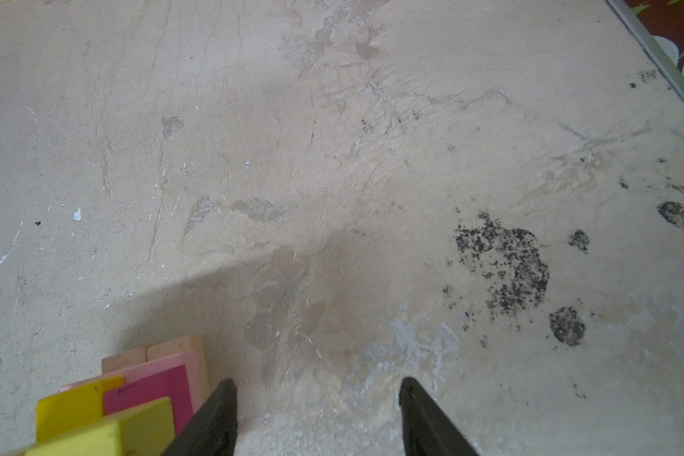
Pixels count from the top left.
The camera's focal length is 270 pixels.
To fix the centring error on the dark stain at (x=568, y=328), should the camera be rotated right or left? right
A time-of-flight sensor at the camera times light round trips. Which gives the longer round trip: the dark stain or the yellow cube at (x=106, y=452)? the dark stain
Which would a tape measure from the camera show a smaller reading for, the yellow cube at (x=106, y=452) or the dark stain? the yellow cube
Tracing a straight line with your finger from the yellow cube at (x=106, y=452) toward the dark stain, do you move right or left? right
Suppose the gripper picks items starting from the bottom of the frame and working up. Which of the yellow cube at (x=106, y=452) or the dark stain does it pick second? the dark stain
